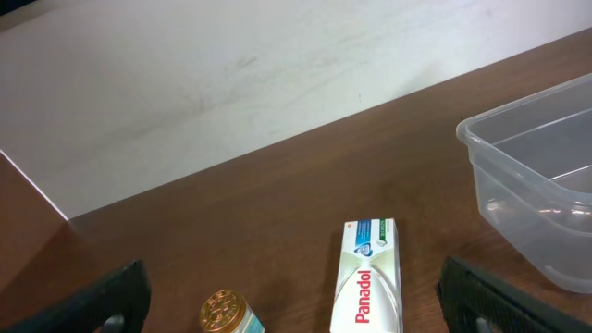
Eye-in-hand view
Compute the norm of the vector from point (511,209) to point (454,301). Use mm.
195
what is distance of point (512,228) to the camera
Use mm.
247
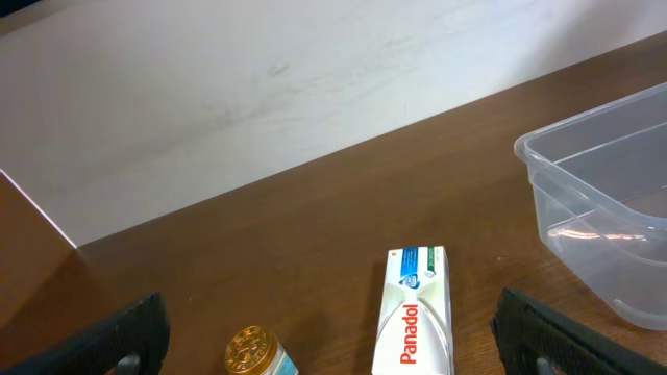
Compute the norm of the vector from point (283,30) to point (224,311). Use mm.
422
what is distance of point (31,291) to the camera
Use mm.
573
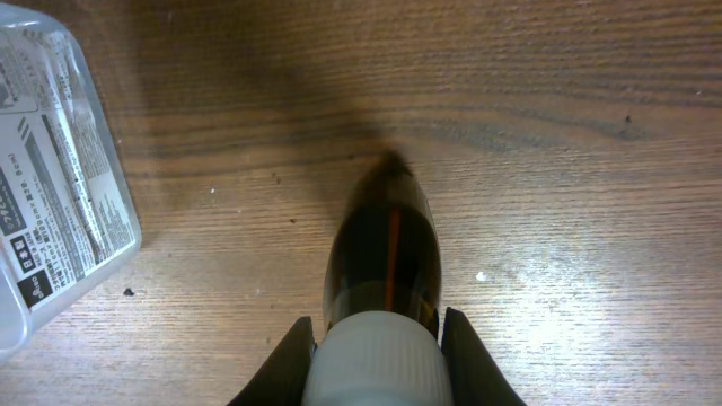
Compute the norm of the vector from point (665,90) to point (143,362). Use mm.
287
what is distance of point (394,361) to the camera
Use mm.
67
